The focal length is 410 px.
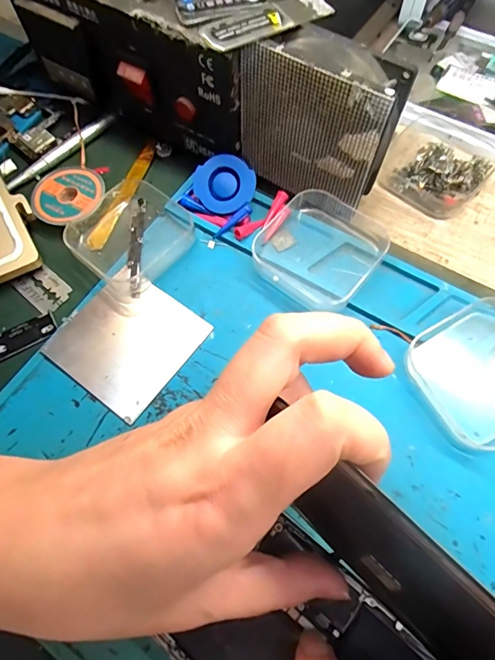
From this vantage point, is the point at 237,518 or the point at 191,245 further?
the point at 191,245

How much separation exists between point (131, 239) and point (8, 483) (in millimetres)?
150

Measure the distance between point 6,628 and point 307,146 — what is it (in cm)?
24.7

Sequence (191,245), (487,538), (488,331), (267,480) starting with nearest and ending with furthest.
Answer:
1. (267,480)
2. (487,538)
3. (488,331)
4. (191,245)

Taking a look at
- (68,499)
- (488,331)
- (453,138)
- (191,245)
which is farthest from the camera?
(453,138)

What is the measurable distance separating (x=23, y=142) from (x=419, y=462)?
1.024 feet

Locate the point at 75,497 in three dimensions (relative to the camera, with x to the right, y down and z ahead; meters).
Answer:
(-0.057, 0.055, 0.137)

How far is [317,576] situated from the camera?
0.522 feet

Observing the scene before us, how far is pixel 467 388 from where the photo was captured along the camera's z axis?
20.9cm

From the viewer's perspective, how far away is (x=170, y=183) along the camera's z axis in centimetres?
28.0

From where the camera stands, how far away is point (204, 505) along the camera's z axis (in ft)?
0.40

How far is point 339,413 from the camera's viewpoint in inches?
4.76

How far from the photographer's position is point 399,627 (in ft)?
0.55

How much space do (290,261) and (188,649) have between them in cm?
19.1

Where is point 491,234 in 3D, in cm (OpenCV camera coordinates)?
(15.2, -6.0, 25.7)

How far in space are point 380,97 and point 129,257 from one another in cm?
15.5

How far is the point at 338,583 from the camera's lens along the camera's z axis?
162 millimetres

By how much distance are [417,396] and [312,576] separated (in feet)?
0.34

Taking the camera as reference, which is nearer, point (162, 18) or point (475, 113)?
point (162, 18)

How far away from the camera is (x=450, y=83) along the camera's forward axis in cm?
30.1

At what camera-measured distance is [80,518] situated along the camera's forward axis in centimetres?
13.1

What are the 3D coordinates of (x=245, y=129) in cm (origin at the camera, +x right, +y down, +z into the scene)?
(-0.1, -11.5, 23.8)
